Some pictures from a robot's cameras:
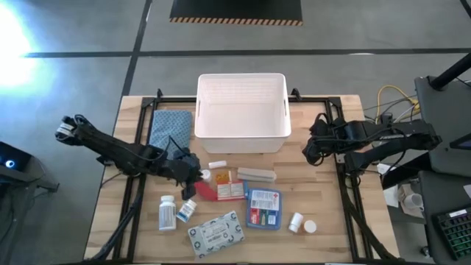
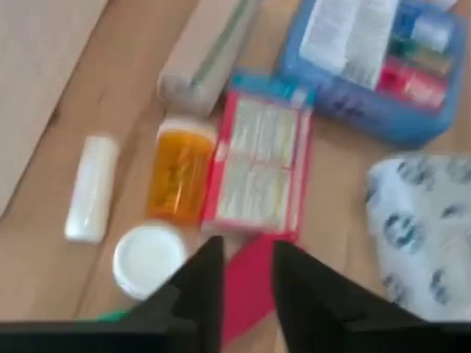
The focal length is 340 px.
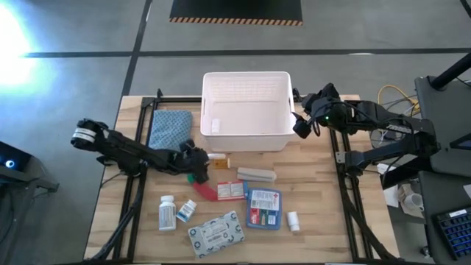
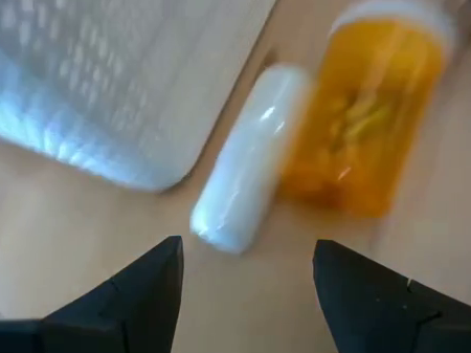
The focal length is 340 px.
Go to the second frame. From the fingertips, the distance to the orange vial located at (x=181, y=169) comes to 160 mm.
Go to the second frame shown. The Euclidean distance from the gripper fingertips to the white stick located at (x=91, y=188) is 178 mm.
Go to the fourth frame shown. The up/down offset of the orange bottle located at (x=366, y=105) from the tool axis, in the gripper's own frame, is 42 mm up.
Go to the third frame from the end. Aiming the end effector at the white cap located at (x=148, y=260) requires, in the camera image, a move down.
